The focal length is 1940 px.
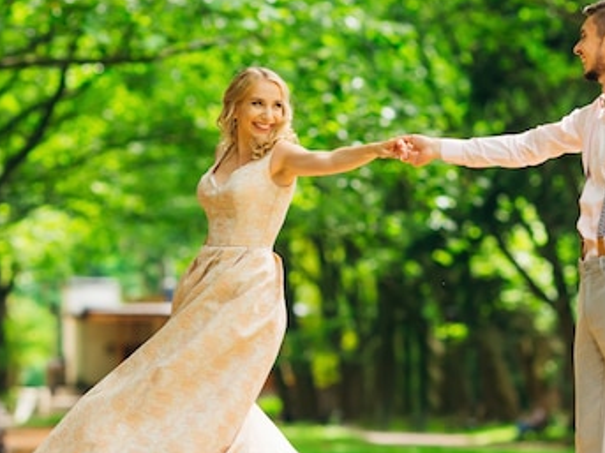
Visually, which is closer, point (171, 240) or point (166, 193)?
point (166, 193)

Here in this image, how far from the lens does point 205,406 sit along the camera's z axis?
799 cm

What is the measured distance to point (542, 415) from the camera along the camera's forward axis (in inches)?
1647

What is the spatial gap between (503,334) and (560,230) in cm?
1632

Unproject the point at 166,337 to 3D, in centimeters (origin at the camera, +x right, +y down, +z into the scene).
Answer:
(-57, 47, 817)

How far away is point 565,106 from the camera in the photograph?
30.4 meters

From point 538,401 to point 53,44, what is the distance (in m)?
27.3

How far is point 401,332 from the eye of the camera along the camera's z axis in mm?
51650

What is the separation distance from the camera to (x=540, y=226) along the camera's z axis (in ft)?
114

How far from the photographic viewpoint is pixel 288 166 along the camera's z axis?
27.1ft

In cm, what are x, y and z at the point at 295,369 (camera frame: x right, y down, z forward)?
(-19, 382, 5189)

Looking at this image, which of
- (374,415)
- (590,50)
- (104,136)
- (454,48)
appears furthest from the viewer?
(374,415)

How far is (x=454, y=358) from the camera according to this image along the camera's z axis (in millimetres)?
51792

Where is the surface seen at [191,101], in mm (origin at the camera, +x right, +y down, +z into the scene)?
(-1856, -2093, 32365)

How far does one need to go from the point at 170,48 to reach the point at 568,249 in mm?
12836

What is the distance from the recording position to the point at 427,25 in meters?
30.5

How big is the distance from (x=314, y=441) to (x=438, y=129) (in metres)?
13.6

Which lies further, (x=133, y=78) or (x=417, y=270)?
(x=417, y=270)

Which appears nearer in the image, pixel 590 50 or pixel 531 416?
pixel 590 50

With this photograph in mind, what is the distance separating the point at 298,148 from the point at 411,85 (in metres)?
16.7

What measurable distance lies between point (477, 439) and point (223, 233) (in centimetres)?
3471

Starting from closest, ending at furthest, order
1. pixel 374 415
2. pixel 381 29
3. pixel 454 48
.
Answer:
pixel 381 29 < pixel 454 48 < pixel 374 415

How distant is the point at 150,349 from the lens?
26.9 feet
